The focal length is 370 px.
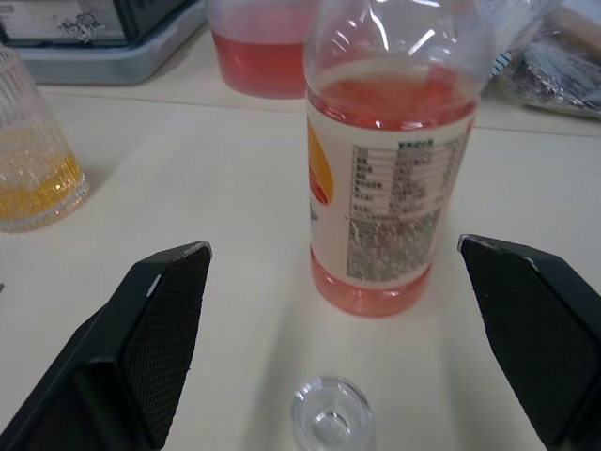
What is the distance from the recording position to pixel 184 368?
0.263ft

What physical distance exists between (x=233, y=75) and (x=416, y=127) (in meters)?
0.29

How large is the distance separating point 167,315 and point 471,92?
0.373 feet

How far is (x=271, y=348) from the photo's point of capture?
17.6cm

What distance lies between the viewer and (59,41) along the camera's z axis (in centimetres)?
37.7

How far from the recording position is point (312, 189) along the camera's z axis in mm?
151

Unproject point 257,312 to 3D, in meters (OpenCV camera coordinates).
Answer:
(-0.022, 0.047, 0.190)

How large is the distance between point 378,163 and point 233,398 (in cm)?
11.6

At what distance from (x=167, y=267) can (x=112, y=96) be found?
0.37 m

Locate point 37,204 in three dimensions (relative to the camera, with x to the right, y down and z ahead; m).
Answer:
(-0.164, -0.011, 0.226)

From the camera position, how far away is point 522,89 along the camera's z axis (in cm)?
31.5

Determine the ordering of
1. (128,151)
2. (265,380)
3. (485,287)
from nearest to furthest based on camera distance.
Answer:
(485,287) < (265,380) < (128,151)

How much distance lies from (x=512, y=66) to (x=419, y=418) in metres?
0.28

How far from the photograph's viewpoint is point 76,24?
367mm

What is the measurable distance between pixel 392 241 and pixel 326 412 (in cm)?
7.6

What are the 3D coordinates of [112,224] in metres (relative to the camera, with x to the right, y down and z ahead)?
(-0.125, 0.001, 0.243)

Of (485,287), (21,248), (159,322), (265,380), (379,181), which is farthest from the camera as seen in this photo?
(21,248)

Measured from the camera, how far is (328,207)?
145 mm

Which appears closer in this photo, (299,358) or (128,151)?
(299,358)

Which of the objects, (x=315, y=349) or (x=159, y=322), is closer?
(x=159, y=322)

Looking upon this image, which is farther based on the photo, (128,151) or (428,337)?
(128,151)

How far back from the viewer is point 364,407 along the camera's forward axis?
0.503ft

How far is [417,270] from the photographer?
6.33 inches
